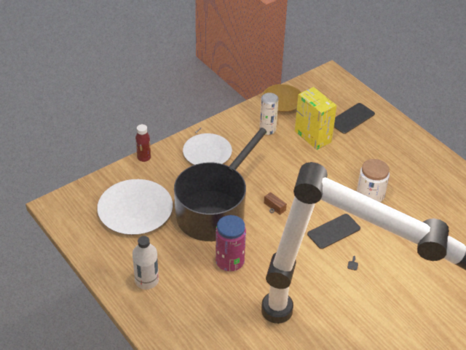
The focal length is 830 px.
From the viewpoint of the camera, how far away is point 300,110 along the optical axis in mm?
2560

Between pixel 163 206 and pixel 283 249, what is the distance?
55.0cm

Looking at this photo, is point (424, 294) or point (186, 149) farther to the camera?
point (186, 149)

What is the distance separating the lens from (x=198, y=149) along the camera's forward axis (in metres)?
2.563

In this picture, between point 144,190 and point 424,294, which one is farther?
point 144,190

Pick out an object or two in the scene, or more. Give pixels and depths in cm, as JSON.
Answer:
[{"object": "jar", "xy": [230, 243], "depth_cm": 214.7}, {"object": "plate", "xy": [207, 149], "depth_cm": 256.6}]

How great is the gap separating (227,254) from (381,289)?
0.418 metres

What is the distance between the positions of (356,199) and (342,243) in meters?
0.561

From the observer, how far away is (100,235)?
2.315m

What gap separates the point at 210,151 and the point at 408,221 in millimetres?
922

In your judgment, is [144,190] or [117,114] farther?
[117,114]

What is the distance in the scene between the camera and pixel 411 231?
1.765 metres

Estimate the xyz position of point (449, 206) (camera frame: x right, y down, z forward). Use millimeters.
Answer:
(630, 92, 2423)

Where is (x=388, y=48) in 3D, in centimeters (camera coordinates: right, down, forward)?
(84.3, -68.5, 451.9)

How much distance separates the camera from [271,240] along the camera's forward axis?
7.597 ft

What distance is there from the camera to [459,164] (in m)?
2.549

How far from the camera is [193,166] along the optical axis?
2355 millimetres

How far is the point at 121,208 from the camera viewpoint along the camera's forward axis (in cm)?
238.3
